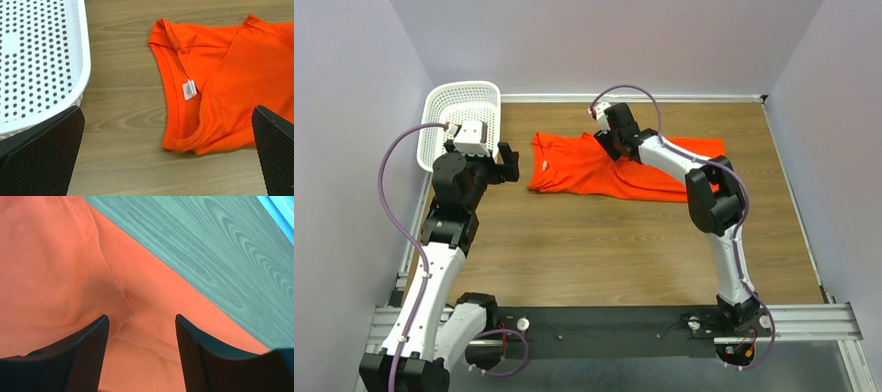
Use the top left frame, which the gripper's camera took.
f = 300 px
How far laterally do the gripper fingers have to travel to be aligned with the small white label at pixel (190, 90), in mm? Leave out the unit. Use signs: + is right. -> +23
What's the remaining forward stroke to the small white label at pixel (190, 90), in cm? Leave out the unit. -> 18.0
